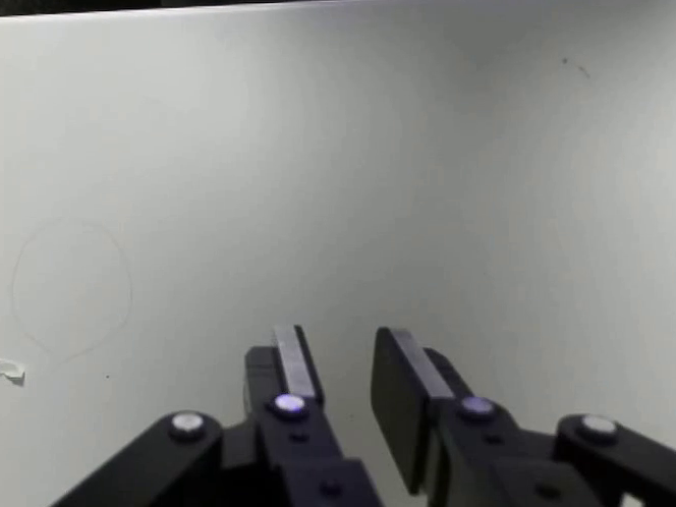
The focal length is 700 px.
- Estimate the distance from the camera to the worktop @ (216, 180). Answer in mm. Leave out the unit.
= 432
- How far does pixel (601, 289) lie from the point of view of this shot? Answer in mm. Leave out the unit.
= 476
- Estimate the distance from the camera to pixel (629, 21). Answer in mm. Leave out the unit.
= 443
- please estimate depth for pixel (659, 224)
Answer in mm. Leave out the unit.
= 471
- distance from camera to pixel (184, 246)? Answer in mm. Leave out the unit.
= 438
